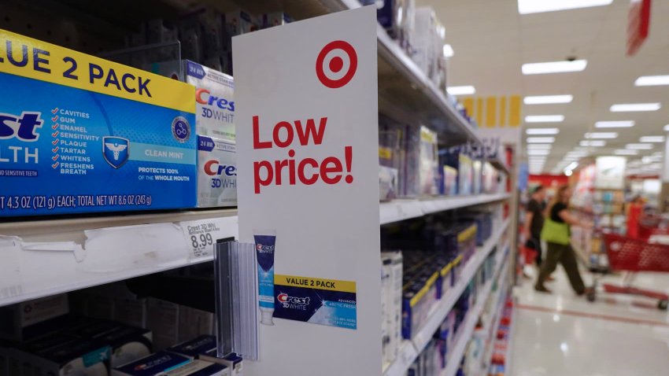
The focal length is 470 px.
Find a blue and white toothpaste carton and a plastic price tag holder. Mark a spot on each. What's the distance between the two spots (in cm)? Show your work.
Blue and white toothpaste carton: at (212, 101), depth ≈ 36.5 cm
Plastic price tag holder: at (236, 300), depth ≈ 34.8 cm
Offset across the image ≈ 15.1 cm
Depth offset = 36.5 - 34.8 = 1.7 cm
Total distance = √(offset across the image² + depth offset²) = √(15.1² + 1.7²) = 15.2 cm
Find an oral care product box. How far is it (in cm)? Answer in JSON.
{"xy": [393, 301], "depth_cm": 48.6}
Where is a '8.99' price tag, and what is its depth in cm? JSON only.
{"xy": [207, 234], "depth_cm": 33.4}
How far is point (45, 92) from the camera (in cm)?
26.0
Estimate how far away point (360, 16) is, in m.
0.315
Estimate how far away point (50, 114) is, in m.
0.261
